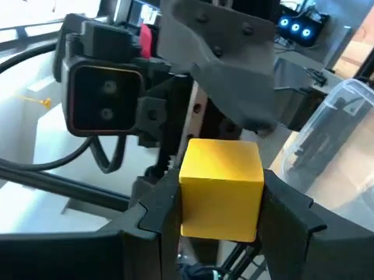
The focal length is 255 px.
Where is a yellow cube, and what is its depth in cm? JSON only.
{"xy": [221, 196], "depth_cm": 9.4}
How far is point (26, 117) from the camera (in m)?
3.056
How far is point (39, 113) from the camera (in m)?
3.052
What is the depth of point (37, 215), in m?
3.077
